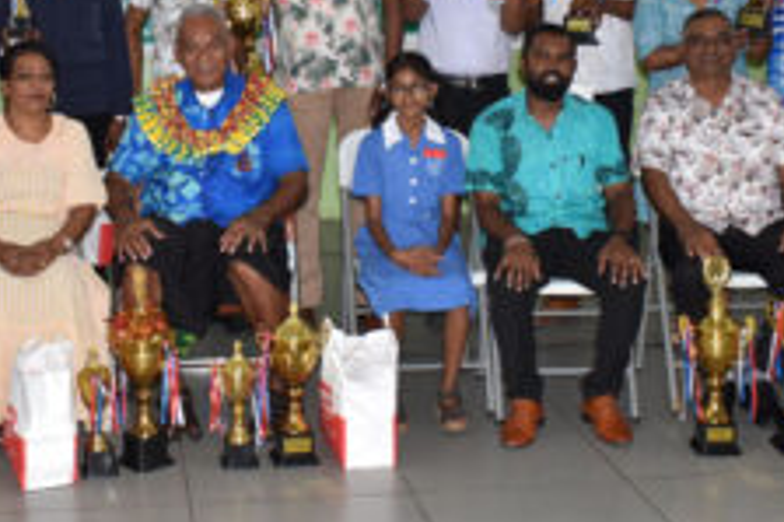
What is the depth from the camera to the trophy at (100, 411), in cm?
368.0
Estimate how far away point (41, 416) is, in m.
3.598
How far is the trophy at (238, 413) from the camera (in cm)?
372.7
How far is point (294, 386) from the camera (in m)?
3.715
